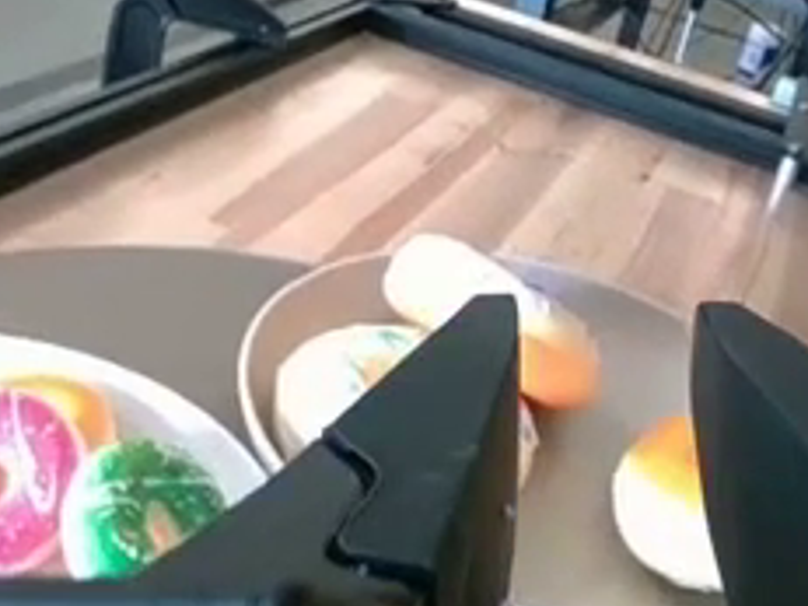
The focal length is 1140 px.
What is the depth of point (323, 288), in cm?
41.9
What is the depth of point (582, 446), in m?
0.399
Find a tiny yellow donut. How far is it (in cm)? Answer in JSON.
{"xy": [78, 401], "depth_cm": 30.9}
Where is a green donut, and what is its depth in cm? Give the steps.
Pixel: (141, 502)
Endpoints: (63, 549), (189, 460)
Size in pixels = √((189 − 63)² + (549 − 460)²) = 154 px
Physical size ≈ 3.6 cm
Depth = focal length × physical size / size in pixels = 1140 × 3.6 / 154 = 26.6 cm
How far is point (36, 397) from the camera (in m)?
0.299
